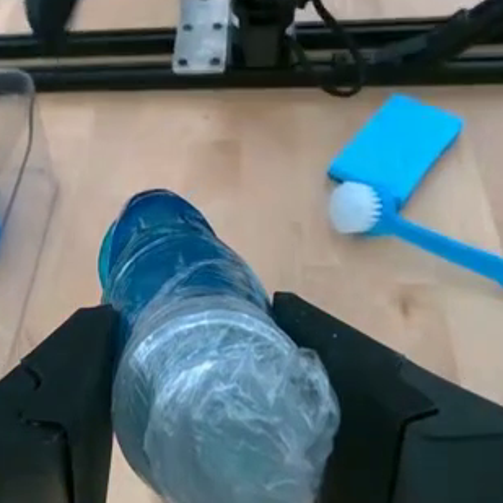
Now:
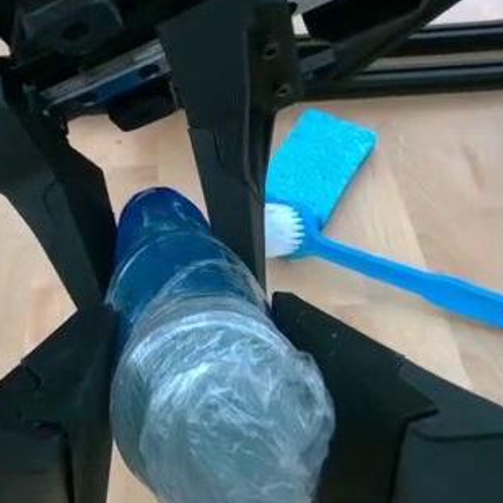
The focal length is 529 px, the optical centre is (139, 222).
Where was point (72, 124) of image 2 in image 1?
[161, 97]
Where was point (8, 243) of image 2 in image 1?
[100, 203]
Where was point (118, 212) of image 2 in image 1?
[201, 182]
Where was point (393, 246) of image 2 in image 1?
[470, 231]
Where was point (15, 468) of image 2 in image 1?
on the gripper
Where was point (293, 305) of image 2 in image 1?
on the gripper
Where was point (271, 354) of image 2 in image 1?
on the gripper
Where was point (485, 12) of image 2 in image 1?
out of view
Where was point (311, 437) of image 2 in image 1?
on the gripper
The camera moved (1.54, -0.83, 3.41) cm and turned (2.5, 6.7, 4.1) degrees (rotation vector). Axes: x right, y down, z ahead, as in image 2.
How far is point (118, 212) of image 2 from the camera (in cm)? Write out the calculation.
Match in image 1: (201, 182)
Lens distortion: small
Without the rotation = (201, 182) rotated by (-2.5, -6.7, -4.1) degrees = (137, 203)
Parallax in x = 137 - 118 = 19 px
Pixels from centre = 137 - 139 = -2 px
Depth = (focal length * move right - pixels from centre * move ahead) / parallax = (529 * 1.54 - (-2) * 3.41) / 19 = (814.66 - (-6.82)) / 19 = 821.48 / 19 = 43.2 cm
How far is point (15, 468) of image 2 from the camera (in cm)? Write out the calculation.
Match in image 1: it moves with the camera, so can't triangulate
Depth by eye ≈ 4.6 cm
